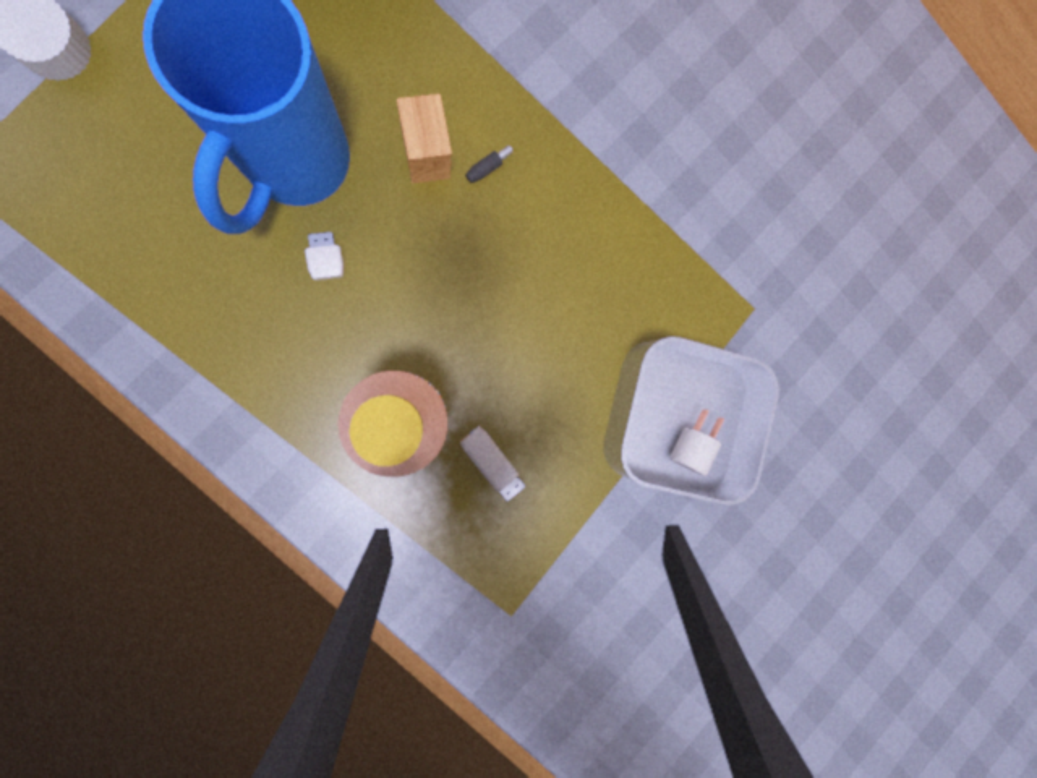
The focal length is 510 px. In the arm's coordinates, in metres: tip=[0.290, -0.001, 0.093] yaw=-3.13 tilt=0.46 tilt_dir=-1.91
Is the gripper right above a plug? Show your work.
Plug: at (491, 462)
Going straight down, the gripper lands at: (479, 458)
Error right in the image ≈ 0.008 m
Error up in the image ≈ -0.003 m
Image right, in the arm's axes = (cos(yaw), sin(yaw)) = (cos(-3.13), sin(-3.13)) = (-1.000, -0.012)
Image up, in the arm's axes = (-sin(yaw), cos(yaw)) = (0.012, -1.000)
Move = error right · image right + error up · image up = 0.008 · (-1.000, -0.012) + (-0.003) · (0.012, -1.000) = (-0.008, 0.003) m
New position = tip + move = (0.290, -0.001) + (-0.008, 0.003) = (0.282, 0.002) m
Length of the move = √((-0.008)² + 0.003²) = 0.009 m
Lined up (within 0.02 m)? 0.009 < 0.02, so yes
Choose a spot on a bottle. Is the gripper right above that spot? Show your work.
Bottle: at (392, 423)
Going straight down, the gripper lands at: (479, 458)
Error right in the image ≈ -0.046 m
Error up in the image ≈ 0.033 m
Image right, in the arm's axes = (cos(yaw), sin(yaw)) = (cos(-3.13), sin(-3.13)) = (-1.000, -0.012)
Image up, in the arm's axes = (-sin(yaw), cos(yaw)) = (0.012, -1.000)
Move = error right · image right + error up · image up = -0.046 · (-1.000, -0.012) + 0.033 · (0.012, -1.000) = (0.046, -0.032) m
New position = tip + move = (0.290, -0.001) + (0.046, -0.032) = (0.336, -0.033) m
Length of the move = √(0.046² + (-0.032)²) = 0.056 m
Lined up (within 0.02 m)? 0.056 ≥ 0.02, so no
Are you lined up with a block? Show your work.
Block: at (425, 138)
Going straight down, the gripper lands at: (479, 458)
Error right in the image ≈ -0.031 m
Error up in the image ≈ 0.191 m
Image right, in the arm's axes = (cos(yaw), sin(yaw)) = (cos(-3.13), sin(-3.13)) = (-1.000, -0.012)
Image up, in the arm's axes = (-sin(yaw), cos(yaw)) = (0.012, -1.000)
Move = error right · image right + error up · image up = -0.031 · (-1.000, -0.012) + 0.191 · (0.012, -1.000) = (0.033, -0.191) m
New position = tip + move = (0.290, -0.001) + (0.033, -0.191) = (0.323, -0.192) m
Length of the move = √(0.033² + (-0.191)²) = 0.194 m
Lined up (within 0.02 m)? 0.194 ≥ 0.02, so no
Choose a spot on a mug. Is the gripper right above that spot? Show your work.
Mug: at (247, 78)
Going straight down, the gripper lands at: (479, 458)
Error right in the image ≈ -0.128 m
Error up in the image ≈ 0.221 m
Image right, in the arm's axes = (cos(yaw), sin(yaw)) = (cos(-3.13), sin(-3.13)) = (-1.000, -0.012)
Image up, in the arm's axes = (-sin(yaw), cos(yaw)) = (0.012, -1.000)
Move = error right · image right + error up · image up = -0.128 · (-1.000, -0.012) + 0.221 · (0.012, -1.000) = (0.131, -0.219) m
New position = tip + move = (0.290, -0.001) + (0.131, -0.219) = (0.421, -0.220) m
Length of the move = √(0.131² + (-0.219)²) = 0.255 m
Lined up (within 0.02 m)? 0.255 ≥ 0.02, so no
